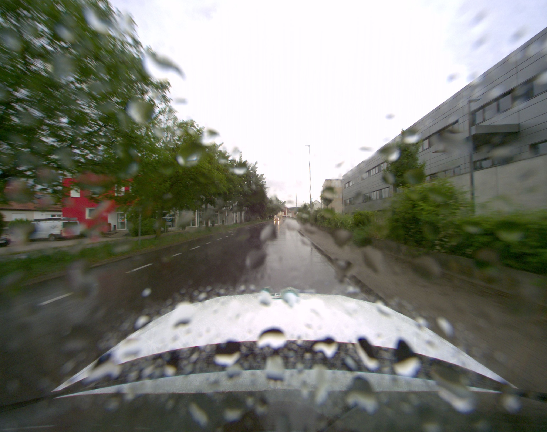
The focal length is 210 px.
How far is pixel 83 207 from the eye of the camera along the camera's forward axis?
26.5m

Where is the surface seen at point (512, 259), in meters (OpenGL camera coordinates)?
(3.96, -0.71, -3.33)

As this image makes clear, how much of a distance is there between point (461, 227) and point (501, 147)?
16484 mm

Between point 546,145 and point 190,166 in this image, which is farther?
point 546,145

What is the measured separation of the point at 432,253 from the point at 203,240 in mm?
11902

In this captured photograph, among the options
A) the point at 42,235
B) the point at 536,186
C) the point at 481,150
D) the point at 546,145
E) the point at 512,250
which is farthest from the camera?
the point at 42,235

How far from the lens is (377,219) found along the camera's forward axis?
893cm

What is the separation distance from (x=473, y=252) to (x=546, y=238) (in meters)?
1.29

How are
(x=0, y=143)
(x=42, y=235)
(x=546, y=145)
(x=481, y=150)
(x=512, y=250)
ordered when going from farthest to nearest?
(x=42, y=235)
(x=481, y=150)
(x=546, y=145)
(x=0, y=143)
(x=512, y=250)

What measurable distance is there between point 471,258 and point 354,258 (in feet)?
9.88

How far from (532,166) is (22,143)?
19312 mm

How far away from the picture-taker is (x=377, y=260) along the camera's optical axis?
6.17m

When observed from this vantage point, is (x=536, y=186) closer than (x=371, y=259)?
No

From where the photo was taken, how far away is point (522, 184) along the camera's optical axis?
10.5 m

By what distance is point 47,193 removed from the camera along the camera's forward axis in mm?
6810

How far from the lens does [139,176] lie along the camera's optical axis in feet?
29.4

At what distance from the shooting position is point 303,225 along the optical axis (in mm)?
29362

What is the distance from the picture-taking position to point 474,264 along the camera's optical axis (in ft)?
12.9

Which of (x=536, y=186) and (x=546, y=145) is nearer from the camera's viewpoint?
(x=536, y=186)

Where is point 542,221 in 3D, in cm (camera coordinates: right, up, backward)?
(374, -7, -279)

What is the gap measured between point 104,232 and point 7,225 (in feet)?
56.6

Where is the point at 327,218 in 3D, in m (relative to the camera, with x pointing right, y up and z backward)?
(4.17, -0.22, -15.86)

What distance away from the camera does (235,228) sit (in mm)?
26450
